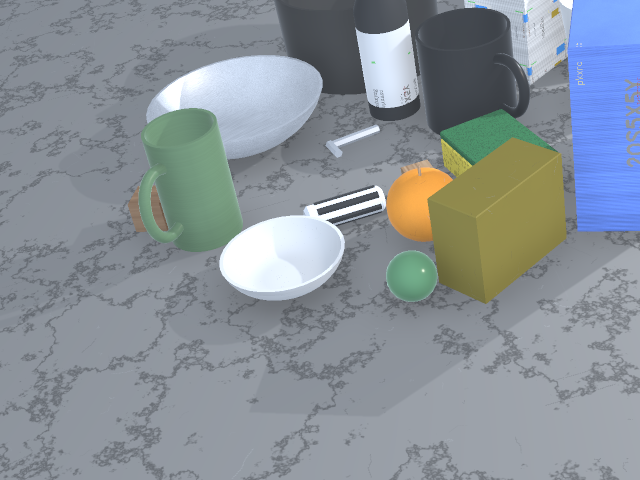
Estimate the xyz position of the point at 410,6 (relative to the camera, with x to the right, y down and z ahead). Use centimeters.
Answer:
(9.0, -23.3, 115.9)

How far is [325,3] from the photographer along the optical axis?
1.302 metres

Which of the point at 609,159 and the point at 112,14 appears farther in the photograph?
the point at 112,14

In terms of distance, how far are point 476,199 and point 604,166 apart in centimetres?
11.5

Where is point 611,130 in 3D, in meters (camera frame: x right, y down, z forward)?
(0.220, -0.083, 0.879)

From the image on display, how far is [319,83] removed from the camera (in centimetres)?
113.4

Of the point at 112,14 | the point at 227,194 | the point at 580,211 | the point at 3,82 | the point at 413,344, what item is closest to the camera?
the point at 413,344

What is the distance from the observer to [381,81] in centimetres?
111.5

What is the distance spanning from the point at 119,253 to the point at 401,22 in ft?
1.107

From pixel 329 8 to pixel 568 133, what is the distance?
36.3cm

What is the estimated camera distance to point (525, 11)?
1104 millimetres

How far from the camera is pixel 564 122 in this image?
108.2 cm

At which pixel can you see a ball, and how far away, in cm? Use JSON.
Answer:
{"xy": [411, 276], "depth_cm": 87.9}

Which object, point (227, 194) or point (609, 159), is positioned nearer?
point (609, 159)

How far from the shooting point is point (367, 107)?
117.0 centimetres

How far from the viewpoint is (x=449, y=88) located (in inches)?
41.77

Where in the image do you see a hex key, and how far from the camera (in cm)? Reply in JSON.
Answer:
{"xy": [350, 139], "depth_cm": 111.4}

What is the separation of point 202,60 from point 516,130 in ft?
1.474

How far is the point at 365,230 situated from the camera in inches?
39.17
